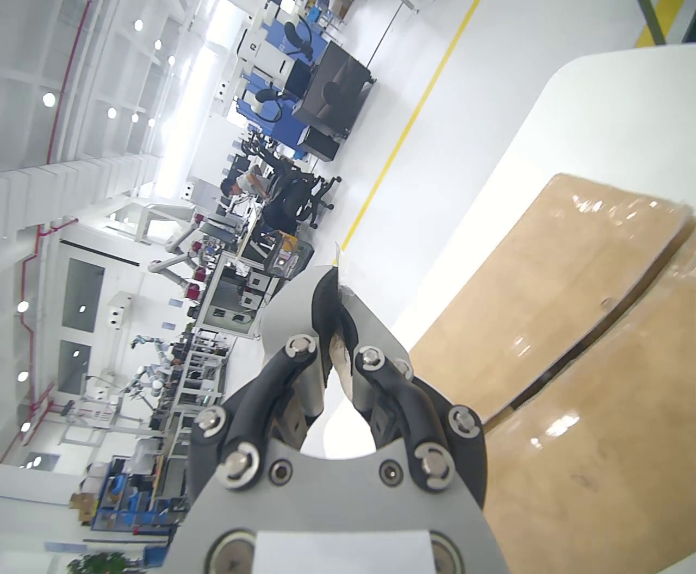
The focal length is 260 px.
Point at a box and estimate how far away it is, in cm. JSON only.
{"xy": [571, 326], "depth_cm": 19.2}
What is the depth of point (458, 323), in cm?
28.0
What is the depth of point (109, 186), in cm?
519.0
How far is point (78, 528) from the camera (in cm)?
339.3
